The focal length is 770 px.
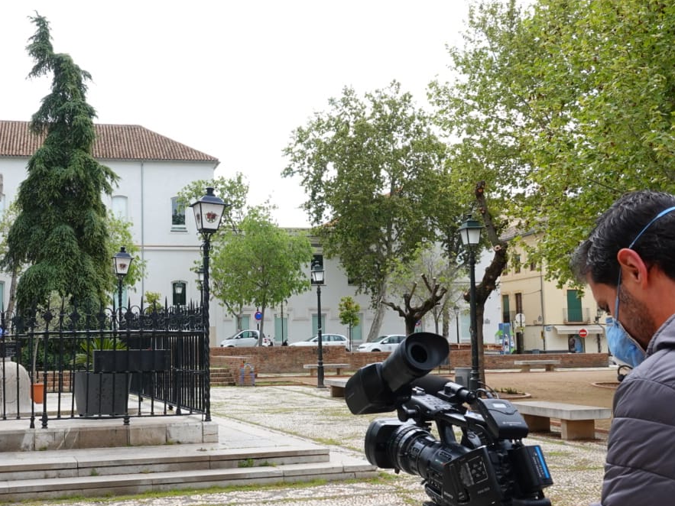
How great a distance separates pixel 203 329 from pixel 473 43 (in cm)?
1801

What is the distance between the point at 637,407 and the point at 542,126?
20.2 m

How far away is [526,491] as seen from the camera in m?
1.76

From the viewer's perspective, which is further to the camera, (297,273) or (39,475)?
(297,273)

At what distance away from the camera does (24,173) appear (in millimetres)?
40683

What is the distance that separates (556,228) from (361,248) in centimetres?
2764

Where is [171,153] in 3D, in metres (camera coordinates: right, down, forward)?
(-9.85, -5.92, 44.98)

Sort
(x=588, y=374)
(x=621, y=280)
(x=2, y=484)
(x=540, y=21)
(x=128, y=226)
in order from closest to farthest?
(x=621, y=280) < (x=2, y=484) < (x=540, y=21) < (x=588, y=374) < (x=128, y=226)

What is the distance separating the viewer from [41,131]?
26.6 metres

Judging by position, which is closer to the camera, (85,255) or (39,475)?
(39,475)

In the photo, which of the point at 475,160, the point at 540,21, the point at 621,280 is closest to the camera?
the point at 621,280

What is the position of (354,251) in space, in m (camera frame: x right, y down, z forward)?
(0.84, -0.04, 43.80)

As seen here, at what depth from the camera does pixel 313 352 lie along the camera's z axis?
3331 cm

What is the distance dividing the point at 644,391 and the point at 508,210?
19003 millimetres

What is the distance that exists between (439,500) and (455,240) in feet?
134

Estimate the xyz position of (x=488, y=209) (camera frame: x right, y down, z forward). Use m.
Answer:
(4.40, -1.27, 23.99)

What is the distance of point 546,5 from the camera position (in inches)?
807

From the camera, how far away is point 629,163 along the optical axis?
13.8m

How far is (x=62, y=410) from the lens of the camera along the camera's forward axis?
11.0m

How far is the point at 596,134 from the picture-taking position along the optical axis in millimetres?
14350

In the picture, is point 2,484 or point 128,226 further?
point 128,226

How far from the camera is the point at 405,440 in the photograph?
211 cm

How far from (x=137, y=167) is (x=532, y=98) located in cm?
2904
